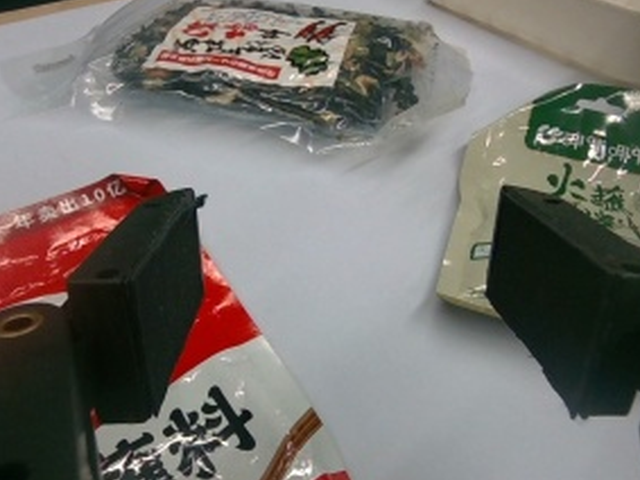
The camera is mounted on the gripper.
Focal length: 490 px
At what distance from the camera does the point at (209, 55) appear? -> It's roughly 0.306 m from the lens.
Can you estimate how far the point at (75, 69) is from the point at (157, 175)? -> approx 0.118 m
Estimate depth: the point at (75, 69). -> Somewhere near 0.314 m.
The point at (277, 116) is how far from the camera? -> 0.274 m, roughly.
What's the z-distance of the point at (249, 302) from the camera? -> I'd estimate 0.204 m.
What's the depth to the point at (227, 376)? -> Looks like 0.173 m.
